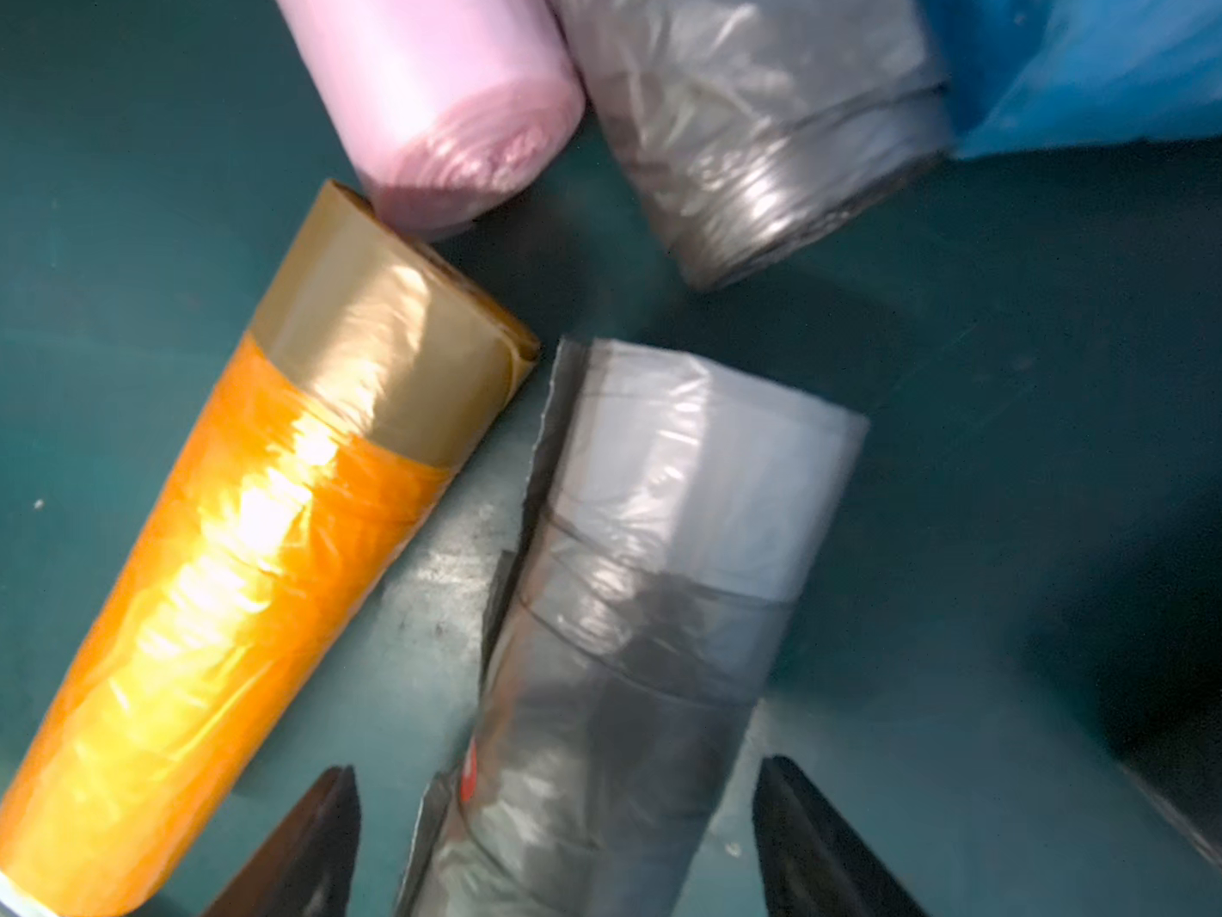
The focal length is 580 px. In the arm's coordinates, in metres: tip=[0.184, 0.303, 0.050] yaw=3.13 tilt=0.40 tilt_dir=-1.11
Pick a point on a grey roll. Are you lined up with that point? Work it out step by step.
Grey roll: at (769, 98)
Going straight down, the gripper lands at: (561, 810)
Offset right in the picture ≈ 0.028 m
Offset up in the picture ≈ 0.100 m
Picture right, in the arm's axes = (cos(yaw), sin(yaw)) = (cos(3.13), sin(3.13)) = (-1.000, 0.012)
Picture up, in the arm's axes = (-sin(yaw), cos(yaw)) = (-0.012, -1.000)
Move = offset right × picture right + offset up × picture up = 0.028 × (-1.000, 0.012) + 0.100 × (-0.012, -1.000) = (-0.029, -0.100) m
Goal = tip + move = (0.184, 0.303) + (-0.029, -0.100) = (0.155, 0.203) m
Length of the move = √((-0.029)² + (-0.100)²) = 0.104 m
Lined up (within 0.02 m)? 0.104 ≥ 0.02, so no
